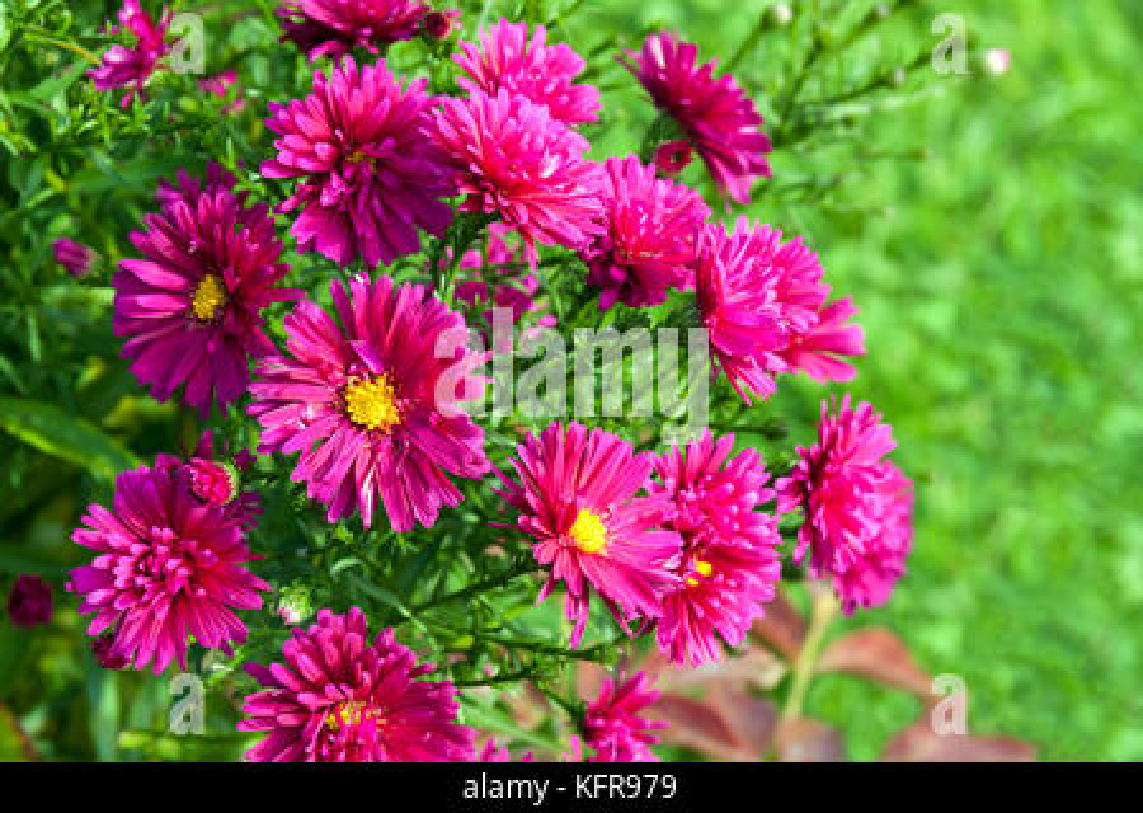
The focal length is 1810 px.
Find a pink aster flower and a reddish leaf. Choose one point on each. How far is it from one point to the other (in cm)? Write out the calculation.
Pink aster flower: pixel (374, 402), depth ≈ 27.5 cm
Reddish leaf: pixel (953, 748), depth ≈ 38.0 cm
Gap in the image plane ≈ 13.2 cm
Depth gap = 38.0 - 27.5 = 10.5 cm
Distance = √(gap in the image plane² + depth gap²) = √(13.2² + 10.5²) = 16.9 cm
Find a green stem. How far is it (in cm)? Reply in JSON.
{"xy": [811, 651], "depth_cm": 40.2}
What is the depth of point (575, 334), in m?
0.287
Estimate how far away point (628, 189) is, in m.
0.282
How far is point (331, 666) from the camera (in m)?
0.276
